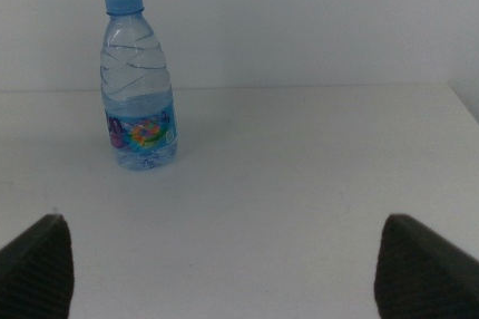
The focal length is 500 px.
(1) Gripper needs to go left or right to reach the bottle at [137, 96]?
Solution: left
(2) Still short of the bottle at [137, 96] after the jaws advance 20 centimetres straight ahead?
Solution: yep
